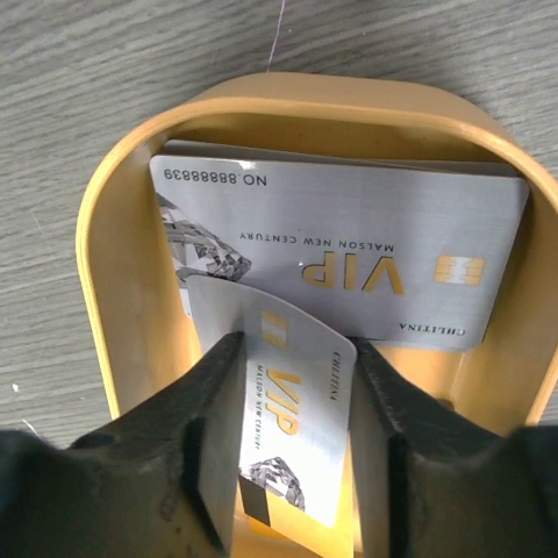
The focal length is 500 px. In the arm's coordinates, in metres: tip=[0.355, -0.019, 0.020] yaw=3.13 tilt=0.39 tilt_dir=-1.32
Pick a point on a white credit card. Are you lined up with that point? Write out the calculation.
White credit card: pixel (300, 355)
Spot straight below the gripper: (296, 346)
Offset right in the image ≈ 0.004 m
Offset up in the image ≈ 0.008 m
Image right, in the arm's axes = (cos(yaw), sin(yaw)) = (cos(3.13), sin(3.13)) = (-1.000, 0.012)
Image up, in the arm's axes = (-sin(yaw), cos(yaw)) = (-0.012, -1.000)
Move = offset right × image right + offset up × image up = 0.004 × (-1.000, 0.012) + 0.008 × (-0.012, -1.000) = (-0.004, -0.008) m
Target = tip + move = (0.355, -0.019) + (-0.004, -0.008) = (0.351, -0.027) m
Distance to move = √((-0.004)² + (-0.008)²) = 0.009 m
Lined up (within 0.02 m)? 0.009 < 0.02, so yes
